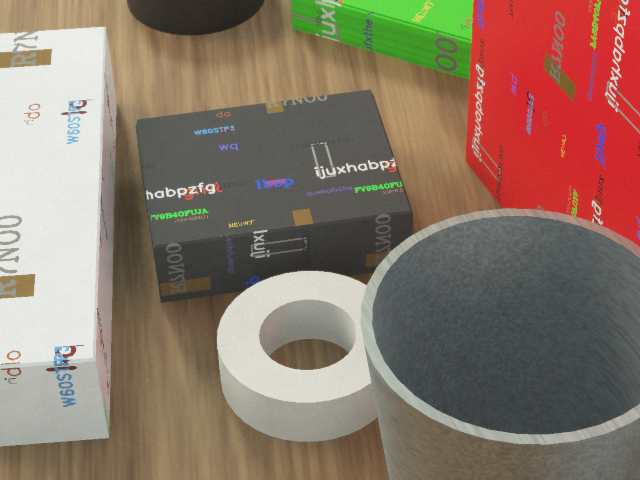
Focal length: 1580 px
17 cm wide hole, the box located at (270, 193) pass or not
(Y/N)
Answer:
Y.
Let me know the depth of the box located at (270, 193). [centimetres]
Answer:
About 55.6 cm.
Depth estimate for the roll of tape located at (290, 391), please. [centimetres]
Answer:
About 49.9 cm.
